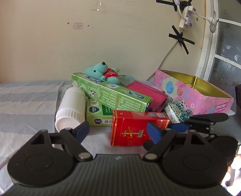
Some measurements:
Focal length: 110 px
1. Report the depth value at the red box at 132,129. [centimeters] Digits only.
16.0
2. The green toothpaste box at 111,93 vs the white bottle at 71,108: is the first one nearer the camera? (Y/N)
N
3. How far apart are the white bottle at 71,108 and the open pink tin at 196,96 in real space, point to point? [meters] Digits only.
0.311
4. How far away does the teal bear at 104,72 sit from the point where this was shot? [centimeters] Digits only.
30.6
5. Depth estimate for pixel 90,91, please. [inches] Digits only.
9.5
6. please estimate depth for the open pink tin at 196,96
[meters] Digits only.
0.263
